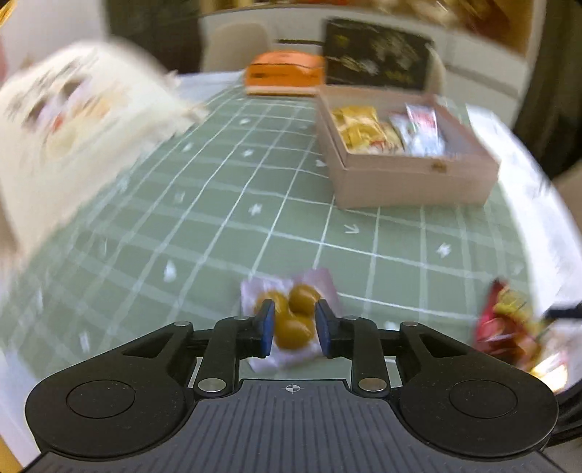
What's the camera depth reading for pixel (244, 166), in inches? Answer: 13.3 in, roughly.
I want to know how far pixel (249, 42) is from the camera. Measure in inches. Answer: Approximately 41.1 in.
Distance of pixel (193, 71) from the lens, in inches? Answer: Maybe 53.2 in.
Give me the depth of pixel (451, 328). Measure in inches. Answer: Around 7.7 in.
